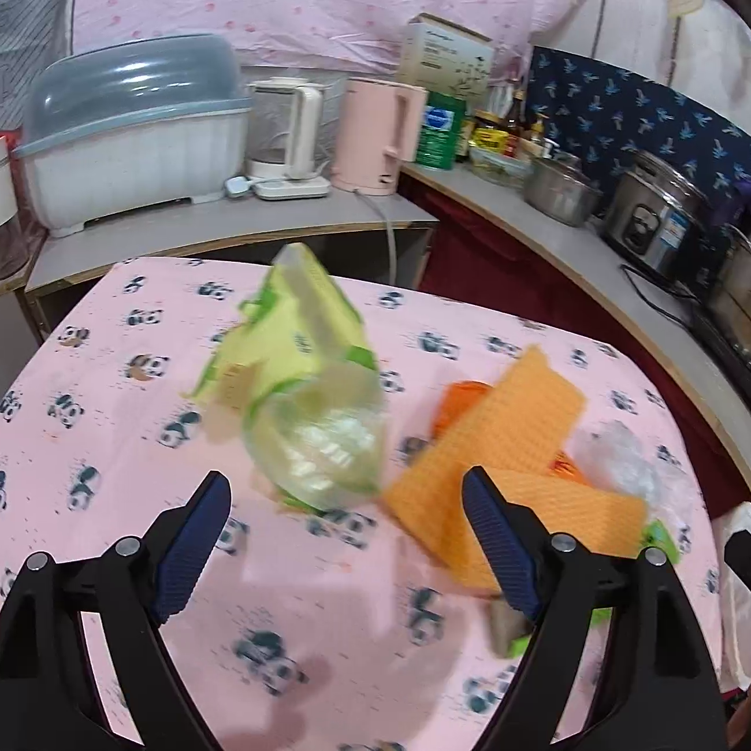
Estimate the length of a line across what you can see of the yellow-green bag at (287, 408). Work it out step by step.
Real size ≈ 7.5 cm
Edge pixels: (245, 446), (367, 338)
Size in the image = √((367 - 245)² + (446 - 338)²) = 163 px
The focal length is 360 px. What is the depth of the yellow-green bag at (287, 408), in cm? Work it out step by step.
Distance from the camera = focal length · real size / size in the image = 360 · 7.5 / 163 = 16.6 cm
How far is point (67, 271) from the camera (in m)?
0.356
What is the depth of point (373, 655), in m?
0.138
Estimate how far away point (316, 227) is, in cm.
50.7
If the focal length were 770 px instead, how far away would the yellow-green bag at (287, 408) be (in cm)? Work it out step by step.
Distance from the camera = focal length · real size / size in the image = 770 · 7.5 / 163 = 35.4 cm
